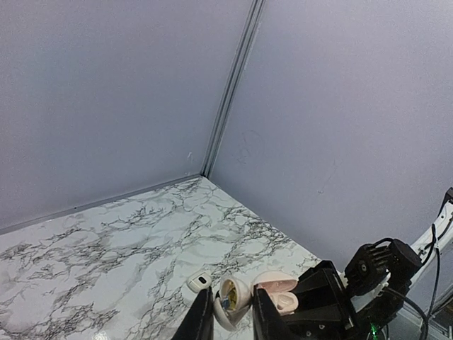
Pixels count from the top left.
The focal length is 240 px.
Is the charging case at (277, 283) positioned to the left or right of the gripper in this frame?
right
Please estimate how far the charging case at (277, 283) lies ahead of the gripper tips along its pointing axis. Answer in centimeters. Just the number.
7.9
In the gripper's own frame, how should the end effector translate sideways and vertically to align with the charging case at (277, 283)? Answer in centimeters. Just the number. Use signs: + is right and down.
4.2, 8.7
